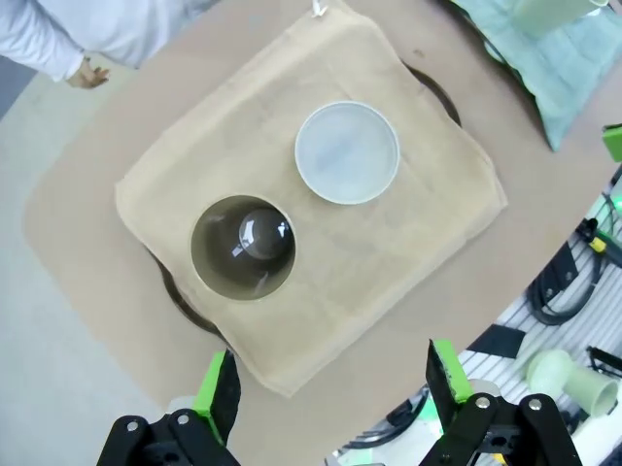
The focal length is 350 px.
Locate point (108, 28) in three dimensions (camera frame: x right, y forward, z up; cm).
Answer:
(-35.4, 46.7, 36.9)

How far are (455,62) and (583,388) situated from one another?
0.66 metres

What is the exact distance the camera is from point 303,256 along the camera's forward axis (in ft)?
1.41

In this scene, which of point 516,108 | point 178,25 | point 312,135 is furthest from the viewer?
point 178,25

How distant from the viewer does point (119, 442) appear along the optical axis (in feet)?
0.26

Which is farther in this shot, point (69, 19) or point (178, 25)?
point (178, 25)

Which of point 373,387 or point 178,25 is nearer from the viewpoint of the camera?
point 373,387

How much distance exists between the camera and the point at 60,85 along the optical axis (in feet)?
4.04

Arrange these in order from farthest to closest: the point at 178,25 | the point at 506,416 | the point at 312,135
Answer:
the point at 178,25 → the point at 312,135 → the point at 506,416

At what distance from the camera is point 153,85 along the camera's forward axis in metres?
0.41

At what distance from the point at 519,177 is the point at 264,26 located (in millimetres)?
408

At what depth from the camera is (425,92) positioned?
1.350 feet

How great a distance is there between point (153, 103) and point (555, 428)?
49.5 cm

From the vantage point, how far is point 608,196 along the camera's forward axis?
59.5 cm

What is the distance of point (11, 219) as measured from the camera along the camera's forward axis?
4.149 ft

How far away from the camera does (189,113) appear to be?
1.359 feet

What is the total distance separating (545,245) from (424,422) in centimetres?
39.4

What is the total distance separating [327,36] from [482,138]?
250mm

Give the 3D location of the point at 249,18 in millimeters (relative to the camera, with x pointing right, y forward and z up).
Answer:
(-82, 406, 296)

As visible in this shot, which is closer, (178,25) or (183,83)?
(183,83)

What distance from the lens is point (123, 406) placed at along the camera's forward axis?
51.49 inches

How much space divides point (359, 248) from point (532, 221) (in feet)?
0.87

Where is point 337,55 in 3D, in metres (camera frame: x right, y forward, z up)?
(0.034, 0.400, 0.229)
